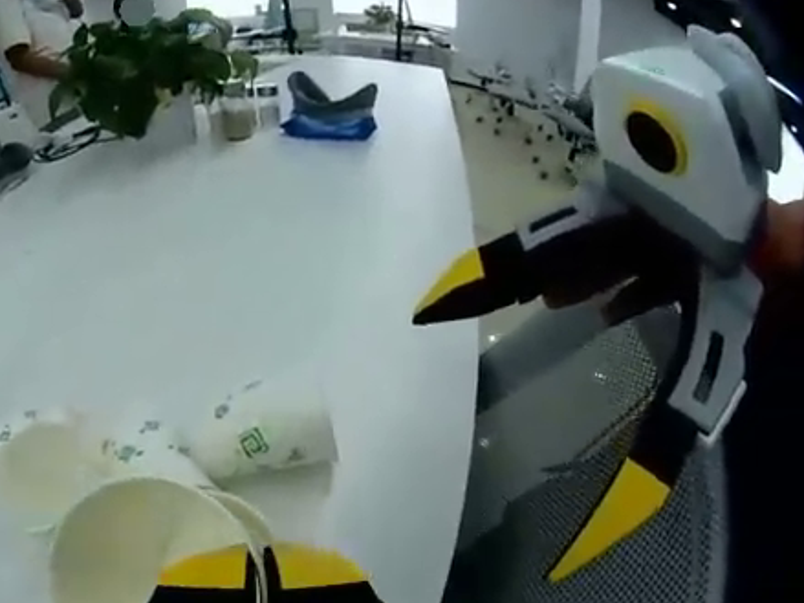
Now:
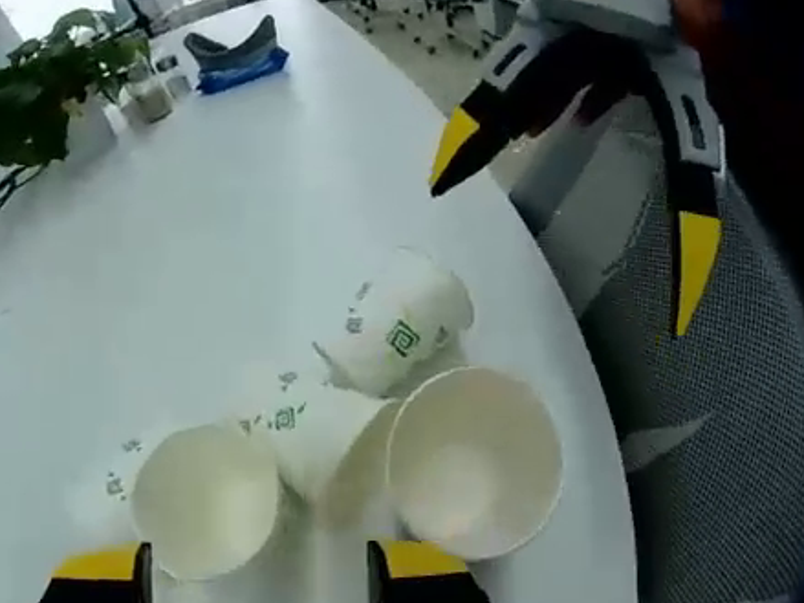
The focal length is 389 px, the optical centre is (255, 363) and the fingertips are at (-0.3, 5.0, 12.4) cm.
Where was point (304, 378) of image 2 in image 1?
[162, 432]
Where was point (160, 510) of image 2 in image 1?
[17, 468]
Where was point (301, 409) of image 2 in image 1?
[139, 453]
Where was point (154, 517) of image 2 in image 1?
[11, 471]
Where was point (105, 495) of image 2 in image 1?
out of view
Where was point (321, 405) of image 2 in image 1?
[156, 459]
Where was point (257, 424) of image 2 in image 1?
[110, 447]
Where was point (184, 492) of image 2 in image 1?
[33, 465]
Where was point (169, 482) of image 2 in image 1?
[30, 453]
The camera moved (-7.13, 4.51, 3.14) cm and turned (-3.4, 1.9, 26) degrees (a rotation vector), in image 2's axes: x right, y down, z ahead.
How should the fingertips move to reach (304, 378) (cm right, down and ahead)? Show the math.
In image 1: (162, 432)
Lens distortion: small
With the camera's turn undone = (162, 432) rotated by (3.4, -1.9, -26) degrees = (184, 446)
Disparity in x = 184 - 304 = -120 px
Pixels from centre = 184 - 255 = -71 px
Depth = (focal length * move right - pixels from centre * move ahead) / disparity = (389 * (-7.13) - (-71) * 3.14) / (-120) = (-2773.57 - (-222.94)) / (-120) = -2550.63 / (-120) = 21.3 cm
Right of the camera = (x - centre x) * depth / focal length = (304 - 255) * 21.3 / 389 = 2.7 cm
Down from the camera = (y - centre y) * depth / focal length = (378 - 363) * 21.3 / 389 = 0.8 cm
Offset = (right, down, depth) - fingertips = (2.7, 0.8, 21.3) - (-0.3, 5.0, 12.4) = (3.0, -4.2, 8.9) cm
Between the fingers? no
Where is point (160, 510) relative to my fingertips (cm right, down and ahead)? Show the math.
In image 1: (17, 468)
Lens distortion: too large to triangulate
Depth by eye: about 16.9 cm
Right of the camera: about -4.4 cm
Down from the camera: about 6.9 cm
Offset = (right, down, depth) - fingertips = (-4.4, 6.9, 16.9) - (-0.3, 5.0, 12.4) = (-4.1, 1.9, 4.5) cm
Between the fingers? no
